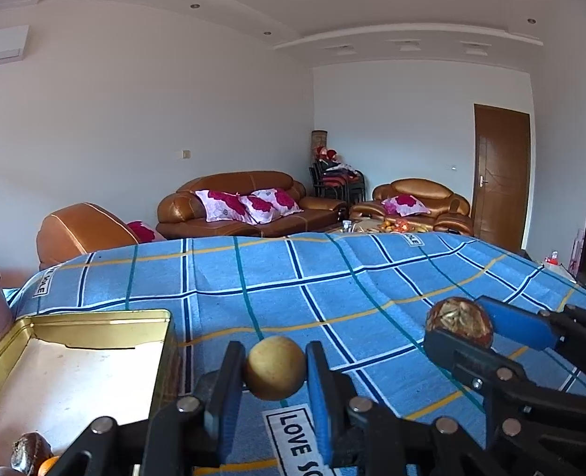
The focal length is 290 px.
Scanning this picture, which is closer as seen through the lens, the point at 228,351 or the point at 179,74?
the point at 228,351

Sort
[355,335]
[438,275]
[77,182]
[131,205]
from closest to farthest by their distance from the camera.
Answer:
[355,335], [438,275], [77,182], [131,205]

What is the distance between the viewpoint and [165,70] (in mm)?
2348

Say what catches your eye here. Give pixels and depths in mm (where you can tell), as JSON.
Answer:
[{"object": "blue cloth", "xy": [330, 286], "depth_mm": 387}, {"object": "dark fruit", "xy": [31, 452]}, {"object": "gold tin tray", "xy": [49, 321], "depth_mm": 217}, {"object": "round tan fruit", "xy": [274, 368], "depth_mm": 98}]

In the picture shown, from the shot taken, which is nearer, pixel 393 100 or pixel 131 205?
pixel 131 205

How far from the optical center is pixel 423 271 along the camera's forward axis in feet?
1.394

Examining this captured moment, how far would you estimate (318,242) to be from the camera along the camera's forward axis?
449 millimetres

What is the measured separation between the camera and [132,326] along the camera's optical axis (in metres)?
0.243

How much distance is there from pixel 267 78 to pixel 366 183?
7.018 ft

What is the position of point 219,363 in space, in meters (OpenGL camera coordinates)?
(-0.068, -0.115, -0.241)

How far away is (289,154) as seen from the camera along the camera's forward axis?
4104 mm

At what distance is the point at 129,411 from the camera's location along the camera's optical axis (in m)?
0.168

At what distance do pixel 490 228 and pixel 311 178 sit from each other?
9.428ft

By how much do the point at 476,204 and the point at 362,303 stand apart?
4.138m

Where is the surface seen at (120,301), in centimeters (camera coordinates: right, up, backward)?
(-22.2, -7.5, -31.2)

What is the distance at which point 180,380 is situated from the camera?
0.727 ft

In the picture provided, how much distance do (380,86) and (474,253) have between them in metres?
4.323

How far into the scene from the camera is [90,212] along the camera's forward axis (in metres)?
1.121
